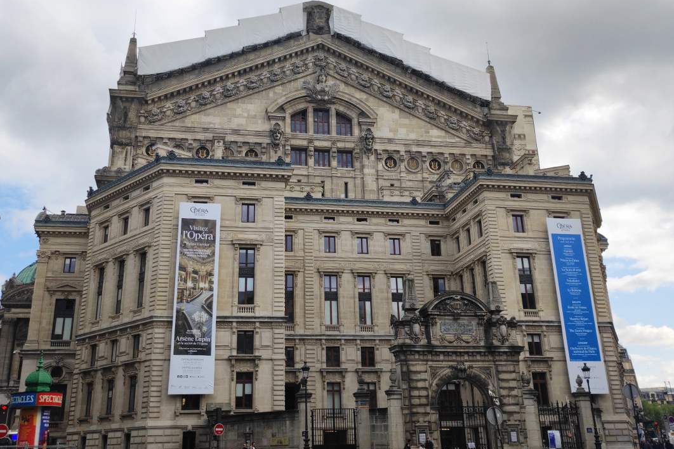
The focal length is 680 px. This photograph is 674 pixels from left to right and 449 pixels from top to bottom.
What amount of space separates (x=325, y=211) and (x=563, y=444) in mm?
28408

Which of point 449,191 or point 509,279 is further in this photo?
point 449,191

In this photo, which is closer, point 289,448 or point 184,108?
point 289,448

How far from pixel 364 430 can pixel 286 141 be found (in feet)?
117

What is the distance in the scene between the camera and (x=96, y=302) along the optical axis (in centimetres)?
5494

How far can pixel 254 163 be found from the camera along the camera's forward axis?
53.4 m

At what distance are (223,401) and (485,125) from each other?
40918 mm

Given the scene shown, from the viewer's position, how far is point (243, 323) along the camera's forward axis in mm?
49688

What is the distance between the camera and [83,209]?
225 ft

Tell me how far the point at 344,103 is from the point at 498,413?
45558 mm

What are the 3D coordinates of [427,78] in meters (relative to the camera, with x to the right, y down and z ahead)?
(9.58, -15.44, 72.66)

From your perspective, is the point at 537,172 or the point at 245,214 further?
the point at 537,172

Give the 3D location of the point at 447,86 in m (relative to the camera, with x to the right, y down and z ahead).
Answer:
(11.73, -14.62, 72.62)

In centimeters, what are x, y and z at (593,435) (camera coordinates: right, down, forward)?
(1503, 1242, 4027)

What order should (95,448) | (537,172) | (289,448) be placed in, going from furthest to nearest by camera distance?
(537,172) → (95,448) → (289,448)

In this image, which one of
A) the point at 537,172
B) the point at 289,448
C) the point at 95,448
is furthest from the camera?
the point at 537,172

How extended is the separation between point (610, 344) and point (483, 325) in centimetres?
1785

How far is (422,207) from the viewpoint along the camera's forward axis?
207 feet

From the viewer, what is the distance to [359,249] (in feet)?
200

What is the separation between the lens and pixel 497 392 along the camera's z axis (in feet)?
133

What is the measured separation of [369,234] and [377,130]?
1331 centimetres

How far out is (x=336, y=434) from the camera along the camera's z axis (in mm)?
46200

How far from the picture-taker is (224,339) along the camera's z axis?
49.0 metres
